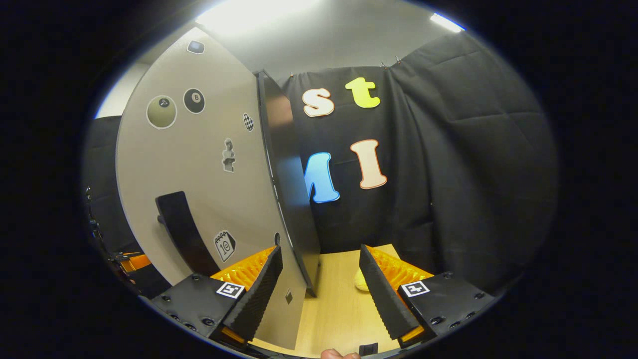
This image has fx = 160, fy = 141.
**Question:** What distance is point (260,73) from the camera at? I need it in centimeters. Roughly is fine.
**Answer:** 34 centimeters

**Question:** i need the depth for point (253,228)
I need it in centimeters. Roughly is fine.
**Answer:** 27 centimeters

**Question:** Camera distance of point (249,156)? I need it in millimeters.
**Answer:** 294 millimeters

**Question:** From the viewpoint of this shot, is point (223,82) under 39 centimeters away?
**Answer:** yes

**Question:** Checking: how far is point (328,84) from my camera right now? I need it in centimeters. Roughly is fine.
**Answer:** 89 centimeters

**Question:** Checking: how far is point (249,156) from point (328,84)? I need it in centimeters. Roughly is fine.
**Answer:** 94 centimeters

